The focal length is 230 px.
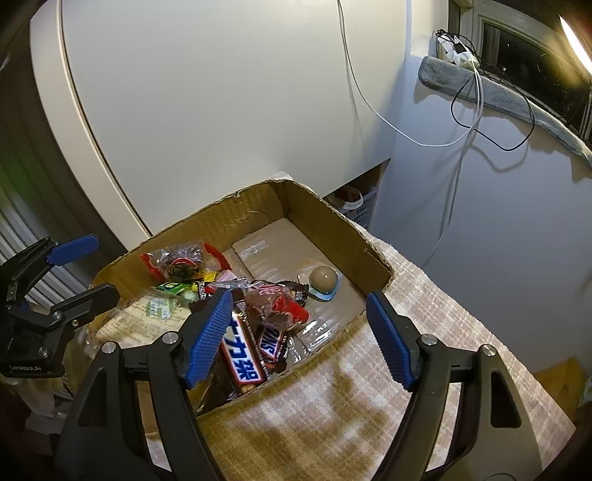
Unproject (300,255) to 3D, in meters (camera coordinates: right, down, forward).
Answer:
(0.003, 0.024, 0.249)

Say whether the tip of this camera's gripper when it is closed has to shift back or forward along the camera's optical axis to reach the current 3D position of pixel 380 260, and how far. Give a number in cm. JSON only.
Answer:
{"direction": "forward", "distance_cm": 4.1}

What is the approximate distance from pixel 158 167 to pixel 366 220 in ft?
2.292

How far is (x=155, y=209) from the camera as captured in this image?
26.7cm

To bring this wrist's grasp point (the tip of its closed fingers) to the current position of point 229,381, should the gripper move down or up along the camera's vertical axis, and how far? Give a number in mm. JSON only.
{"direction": "down", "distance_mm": 65}

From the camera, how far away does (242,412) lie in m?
0.146

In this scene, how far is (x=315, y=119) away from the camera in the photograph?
1.180 ft

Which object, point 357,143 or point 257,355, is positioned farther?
point 357,143

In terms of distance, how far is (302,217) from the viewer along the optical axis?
0.850ft

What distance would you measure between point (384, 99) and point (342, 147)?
16.9cm

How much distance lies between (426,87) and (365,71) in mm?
185

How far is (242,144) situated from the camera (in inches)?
12.01

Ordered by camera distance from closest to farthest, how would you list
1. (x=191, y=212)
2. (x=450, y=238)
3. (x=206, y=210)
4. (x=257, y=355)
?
(x=257, y=355), (x=206, y=210), (x=191, y=212), (x=450, y=238)

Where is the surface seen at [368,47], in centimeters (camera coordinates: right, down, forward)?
(13.5, -35.5, 31.2)

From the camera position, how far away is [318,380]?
0.541 feet

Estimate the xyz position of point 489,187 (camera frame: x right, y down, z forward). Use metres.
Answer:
(0.460, -0.111, 0.392)

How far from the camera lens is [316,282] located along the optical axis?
8.32 inches

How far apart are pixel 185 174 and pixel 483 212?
0.644m

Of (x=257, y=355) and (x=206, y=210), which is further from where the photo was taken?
(x=206, y=210)

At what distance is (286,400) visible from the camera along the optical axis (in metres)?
0.154

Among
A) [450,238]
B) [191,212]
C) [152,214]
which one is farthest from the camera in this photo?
[450,238]

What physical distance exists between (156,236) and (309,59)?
12.66 inches

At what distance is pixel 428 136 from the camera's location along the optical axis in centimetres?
47.6

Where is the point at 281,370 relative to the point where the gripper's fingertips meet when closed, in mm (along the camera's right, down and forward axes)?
(-14, 76, 34)

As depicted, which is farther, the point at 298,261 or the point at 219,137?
the point at 219,137

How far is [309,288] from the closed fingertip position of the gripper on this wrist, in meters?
0.087

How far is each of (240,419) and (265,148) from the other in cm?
35.0
